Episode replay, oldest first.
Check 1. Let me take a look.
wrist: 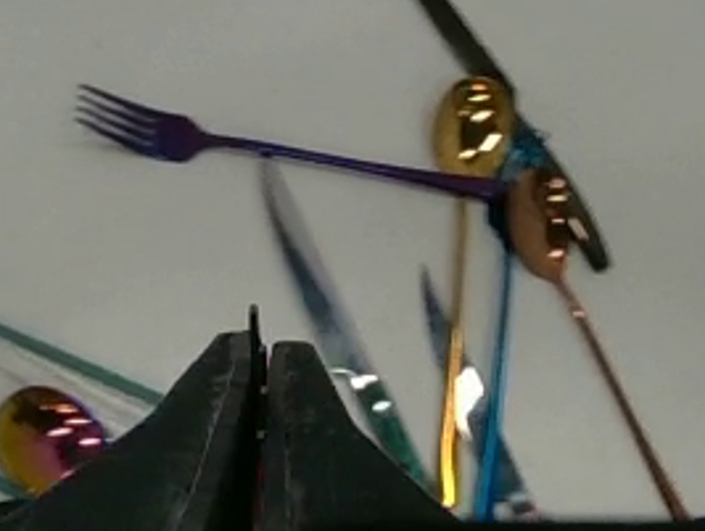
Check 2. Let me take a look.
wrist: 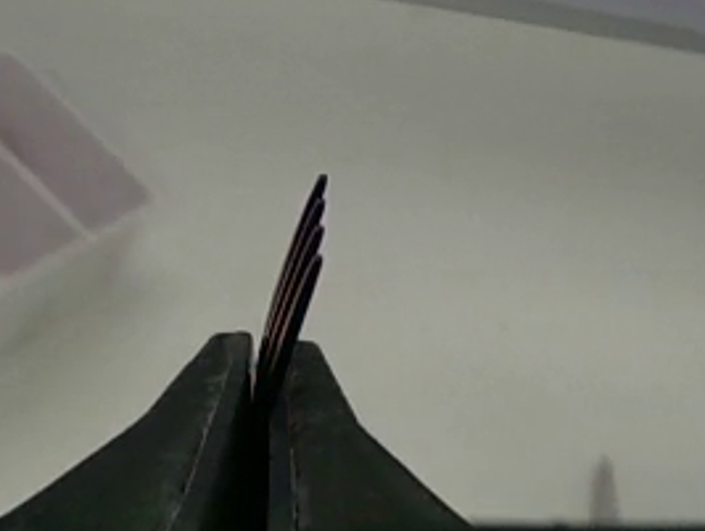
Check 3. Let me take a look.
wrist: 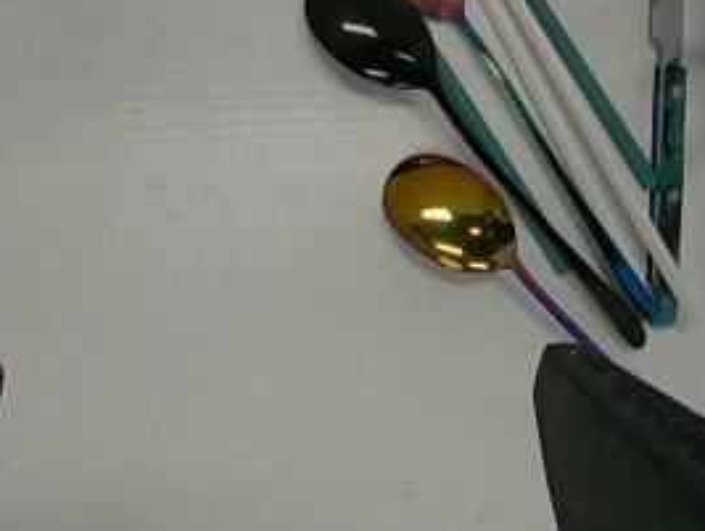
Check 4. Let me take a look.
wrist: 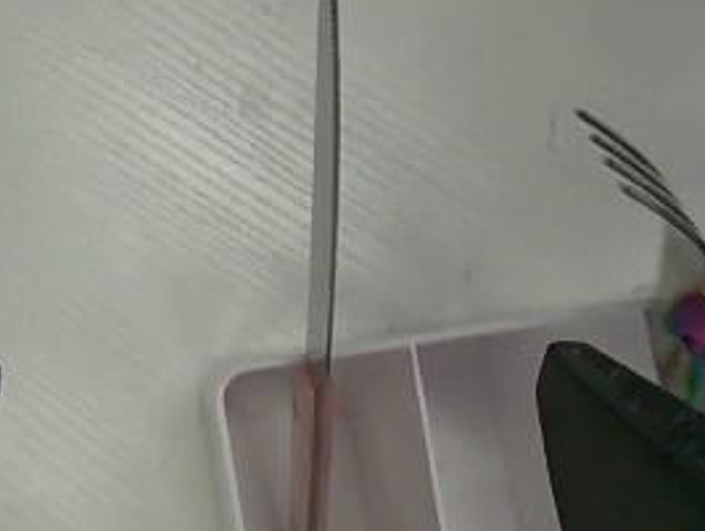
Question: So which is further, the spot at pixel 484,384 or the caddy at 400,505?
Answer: spot at pixel 484,384

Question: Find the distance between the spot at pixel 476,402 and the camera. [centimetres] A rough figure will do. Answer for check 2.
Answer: 53

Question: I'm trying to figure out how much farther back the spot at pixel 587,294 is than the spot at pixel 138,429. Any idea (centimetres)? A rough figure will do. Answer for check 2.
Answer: 49

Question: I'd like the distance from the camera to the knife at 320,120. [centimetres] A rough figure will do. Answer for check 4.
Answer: 35

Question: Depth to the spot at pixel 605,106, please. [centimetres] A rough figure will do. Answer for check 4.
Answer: 37

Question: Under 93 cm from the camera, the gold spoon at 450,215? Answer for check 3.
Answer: Yes

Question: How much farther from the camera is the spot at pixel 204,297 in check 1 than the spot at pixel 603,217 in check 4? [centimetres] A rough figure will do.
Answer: 7

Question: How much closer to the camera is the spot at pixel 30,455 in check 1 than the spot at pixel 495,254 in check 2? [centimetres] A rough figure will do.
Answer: 21

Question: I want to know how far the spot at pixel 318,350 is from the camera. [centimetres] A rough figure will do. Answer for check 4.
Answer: 34

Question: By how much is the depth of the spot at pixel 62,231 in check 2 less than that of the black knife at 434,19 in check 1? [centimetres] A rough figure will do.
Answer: 14

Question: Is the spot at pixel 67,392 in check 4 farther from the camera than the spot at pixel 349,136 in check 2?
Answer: No

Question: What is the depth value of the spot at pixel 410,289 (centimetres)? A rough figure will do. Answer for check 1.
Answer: 47

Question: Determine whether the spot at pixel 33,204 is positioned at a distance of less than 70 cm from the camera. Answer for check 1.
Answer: Yes

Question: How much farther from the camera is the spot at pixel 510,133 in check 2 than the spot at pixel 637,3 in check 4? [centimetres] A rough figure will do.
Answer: 25

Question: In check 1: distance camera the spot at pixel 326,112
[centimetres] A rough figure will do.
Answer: 49

